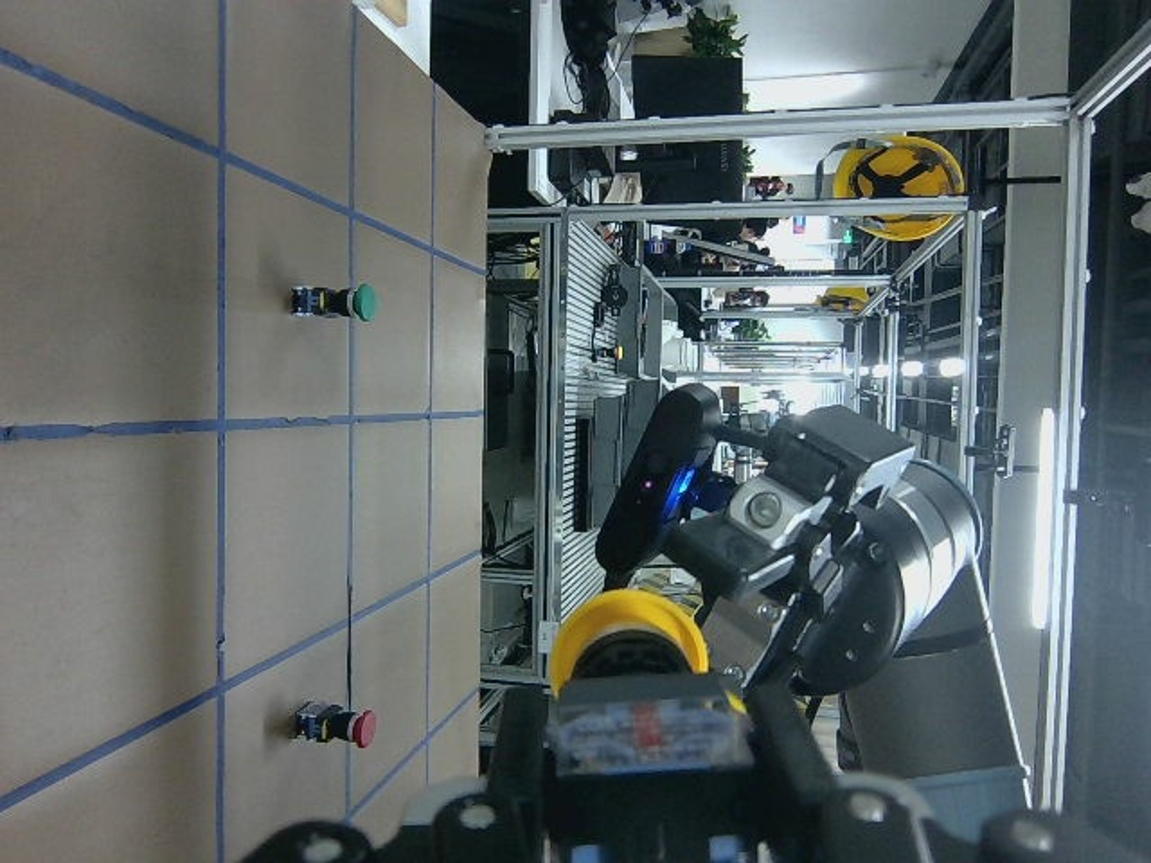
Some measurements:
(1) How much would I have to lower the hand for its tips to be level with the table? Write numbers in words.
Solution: forty-five centimetres
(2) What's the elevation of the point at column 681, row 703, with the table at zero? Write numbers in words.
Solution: forty-six centimetres
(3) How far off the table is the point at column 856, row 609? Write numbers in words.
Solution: fifty-one centimetres
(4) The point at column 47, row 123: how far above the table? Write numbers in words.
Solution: zero centimetres
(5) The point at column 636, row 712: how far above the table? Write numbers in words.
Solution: forty-five centimetres
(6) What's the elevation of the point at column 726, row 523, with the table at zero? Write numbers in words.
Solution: forty-six centimetres
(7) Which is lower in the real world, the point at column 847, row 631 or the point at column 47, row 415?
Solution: the point at column 47, row 415
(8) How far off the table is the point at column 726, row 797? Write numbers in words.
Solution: forty-seven centimetres
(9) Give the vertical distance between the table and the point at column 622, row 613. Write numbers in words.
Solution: forty-four centimetres
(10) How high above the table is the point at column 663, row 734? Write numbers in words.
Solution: forty-six centimetres
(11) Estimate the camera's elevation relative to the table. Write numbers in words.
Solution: forty-seven centimetres
